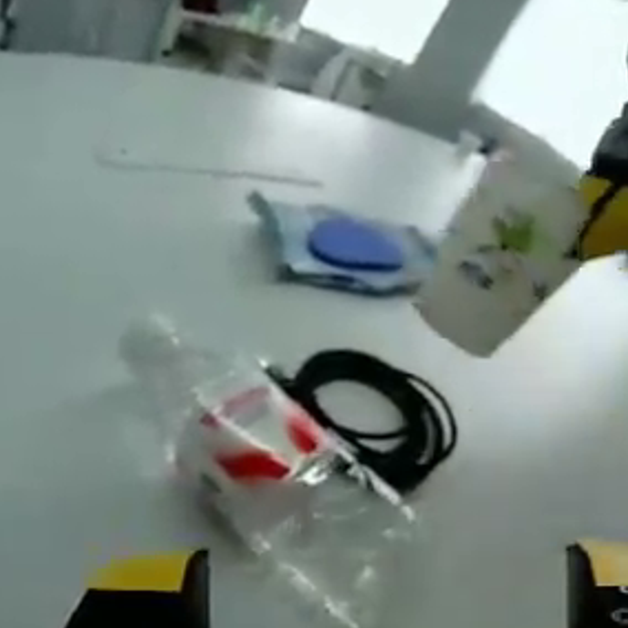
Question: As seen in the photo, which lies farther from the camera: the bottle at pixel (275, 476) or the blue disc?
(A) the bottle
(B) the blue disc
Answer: (B) the blue disc

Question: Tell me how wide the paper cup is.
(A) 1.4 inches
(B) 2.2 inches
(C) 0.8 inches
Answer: (B) 2.2 inches

